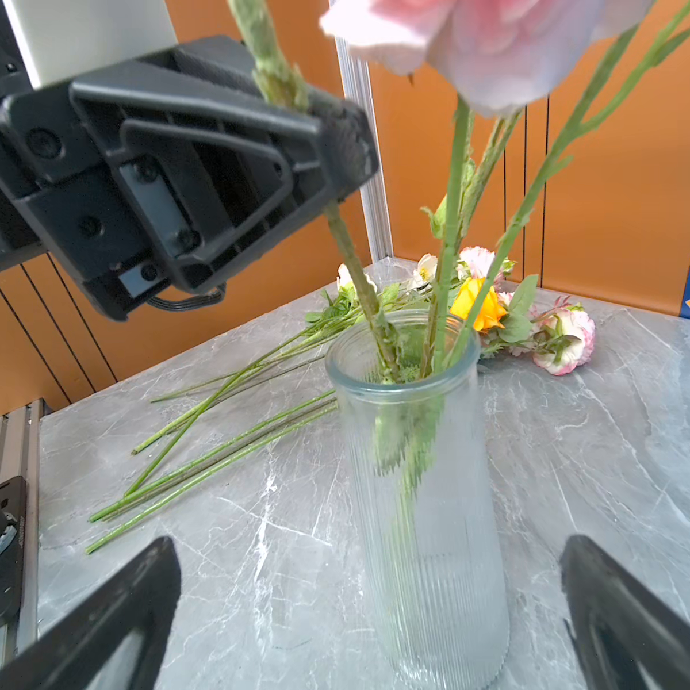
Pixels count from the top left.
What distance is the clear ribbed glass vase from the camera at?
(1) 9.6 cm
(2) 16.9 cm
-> (2)
